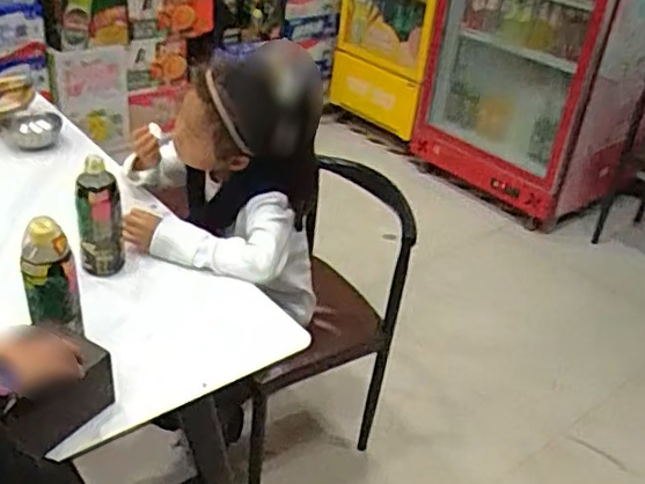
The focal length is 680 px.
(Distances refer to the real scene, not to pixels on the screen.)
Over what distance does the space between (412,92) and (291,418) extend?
1.538 metres

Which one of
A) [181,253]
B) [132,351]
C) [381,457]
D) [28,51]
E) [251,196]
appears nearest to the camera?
[132,351]

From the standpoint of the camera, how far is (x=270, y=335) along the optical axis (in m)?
0.964

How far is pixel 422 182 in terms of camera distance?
8.987ft

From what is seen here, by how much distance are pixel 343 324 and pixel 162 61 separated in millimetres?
1641

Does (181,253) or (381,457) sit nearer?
(181,253)

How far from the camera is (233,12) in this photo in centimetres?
277.3

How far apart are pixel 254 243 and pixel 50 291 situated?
343 millimetres

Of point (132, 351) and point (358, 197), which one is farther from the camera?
point (358, 197)

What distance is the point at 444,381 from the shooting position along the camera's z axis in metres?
1.856

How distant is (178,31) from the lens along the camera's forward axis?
2664 mm

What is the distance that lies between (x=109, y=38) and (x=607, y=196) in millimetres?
1910

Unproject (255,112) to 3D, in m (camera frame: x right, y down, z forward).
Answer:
(-0.131, -0.252, 1.331)

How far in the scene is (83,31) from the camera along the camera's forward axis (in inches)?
91.74

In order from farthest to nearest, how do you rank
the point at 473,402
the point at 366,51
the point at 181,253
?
the point at 366,51 > the point at 473,402 > the point at 181,253

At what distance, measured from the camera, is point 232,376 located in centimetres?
90.1

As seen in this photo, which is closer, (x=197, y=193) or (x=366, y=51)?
(x=197, y=193)

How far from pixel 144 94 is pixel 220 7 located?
0.494m

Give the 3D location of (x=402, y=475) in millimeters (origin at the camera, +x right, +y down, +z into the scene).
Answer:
(186, 545, 1600)

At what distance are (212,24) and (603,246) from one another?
5.606 feet

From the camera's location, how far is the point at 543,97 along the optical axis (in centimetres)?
252.6

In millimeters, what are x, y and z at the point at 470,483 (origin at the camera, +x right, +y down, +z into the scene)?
(347, 565, 1606)

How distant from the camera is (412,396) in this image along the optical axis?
1739mm
